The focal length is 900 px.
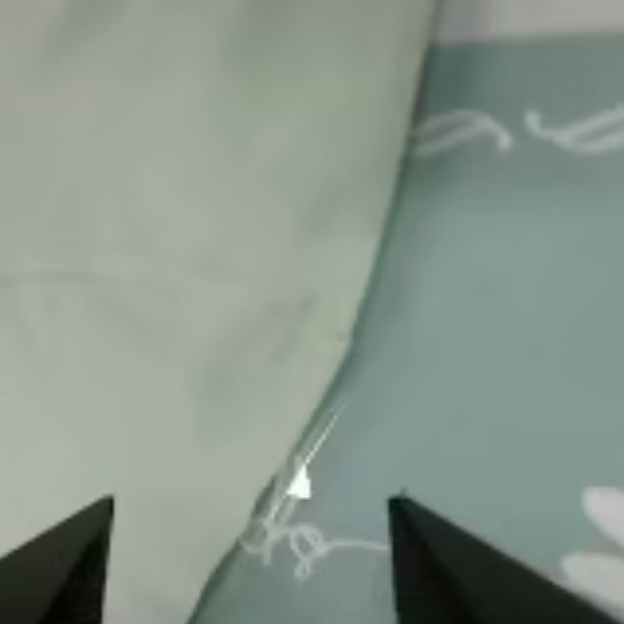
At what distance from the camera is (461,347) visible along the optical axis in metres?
0.226

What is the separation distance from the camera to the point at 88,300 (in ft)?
0.917

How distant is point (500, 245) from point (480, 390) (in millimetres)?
38

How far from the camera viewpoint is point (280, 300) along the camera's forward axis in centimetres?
24.6

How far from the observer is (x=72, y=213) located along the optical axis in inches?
10.68

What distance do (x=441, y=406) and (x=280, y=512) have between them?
6.5 centimetres

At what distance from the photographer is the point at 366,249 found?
9.03 inches

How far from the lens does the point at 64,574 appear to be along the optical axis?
150 mm

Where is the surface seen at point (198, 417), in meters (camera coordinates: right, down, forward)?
(-0.035, 0.033, 0.274)

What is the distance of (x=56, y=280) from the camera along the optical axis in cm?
28.3

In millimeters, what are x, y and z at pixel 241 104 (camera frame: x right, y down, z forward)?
(-18, -53, 232)

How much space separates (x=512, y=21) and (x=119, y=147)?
4.47 inches

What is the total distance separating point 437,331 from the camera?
0.748ft

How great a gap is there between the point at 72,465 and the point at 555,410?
16.8 cm

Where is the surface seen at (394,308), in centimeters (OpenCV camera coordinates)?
(2.1, -0.1, 23.1)

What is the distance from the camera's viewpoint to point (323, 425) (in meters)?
0.253

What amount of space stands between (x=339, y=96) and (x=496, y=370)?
0.077 meters

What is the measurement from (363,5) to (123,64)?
0.072m
